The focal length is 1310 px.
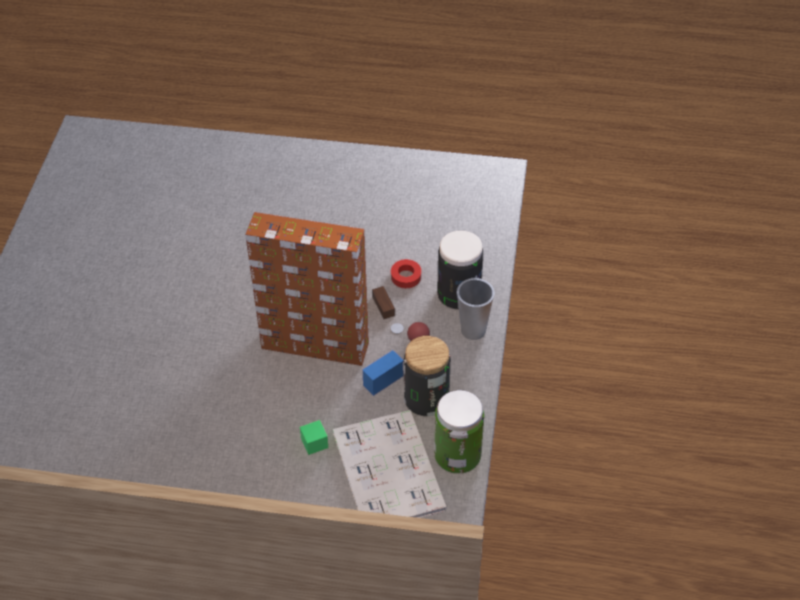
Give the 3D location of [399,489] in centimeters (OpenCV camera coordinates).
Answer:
(-0.1, 32.0, 220.9)

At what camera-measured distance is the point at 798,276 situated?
145.69 inches

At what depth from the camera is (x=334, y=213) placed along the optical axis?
8.687ft

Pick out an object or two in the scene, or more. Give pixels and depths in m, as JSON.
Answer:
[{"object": "block", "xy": [314, 437], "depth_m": 2.250}]

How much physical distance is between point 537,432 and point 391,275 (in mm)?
1000

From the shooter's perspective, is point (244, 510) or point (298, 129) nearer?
point (244, 510)

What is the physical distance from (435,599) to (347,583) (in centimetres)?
13.0

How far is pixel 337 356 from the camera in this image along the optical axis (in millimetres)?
2389

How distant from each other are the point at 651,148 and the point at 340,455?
211.4 centimetres

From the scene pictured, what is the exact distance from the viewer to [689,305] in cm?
363.4

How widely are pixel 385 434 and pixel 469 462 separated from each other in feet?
0.531

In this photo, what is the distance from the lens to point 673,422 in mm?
3380

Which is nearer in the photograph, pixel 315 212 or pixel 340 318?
pixel 340 318

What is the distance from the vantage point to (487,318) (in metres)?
2.396

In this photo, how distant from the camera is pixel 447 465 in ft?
7.307

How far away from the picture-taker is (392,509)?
7.165 ft

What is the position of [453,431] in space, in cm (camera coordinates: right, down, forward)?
(8.8, 21.6, 215.1)

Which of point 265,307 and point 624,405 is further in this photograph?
point 624,405
